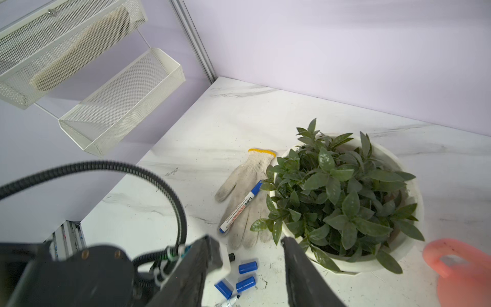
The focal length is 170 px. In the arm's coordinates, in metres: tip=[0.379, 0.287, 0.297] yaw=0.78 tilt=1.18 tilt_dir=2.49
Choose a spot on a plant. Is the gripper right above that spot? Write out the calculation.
Plant: at (339, 191)
Spot straight below the gripper: (291, 283)
Offset right in the picture: about 0.075 m
Offset up in the picture: about 0.052 m
Picture right, in the arm's axes = (cos(yaw), sin(yaw)) = (cos(0.78), sin(0.78)) = (0.711, 0.703)
Picture up, in the arm's axes = (-sin(yaw), cos(yaw)) = (-0.703, 0.711)
Move = offset right * picture right + offset up * picture up = 0.075 * (0.711, 0.703) + 0.052 * (-0.703, 0.711) = (0.017, 0.090) m
Goal = tip + move = (0.379, 0.287) + (0.017, 0.090) = (0.396, 0.377) m
Distance to move = sqrt(0.017^2 + 0.090^2) = 0.092 m
Lined up (within 0.02 m)? 0.092 >= 0.02, so no
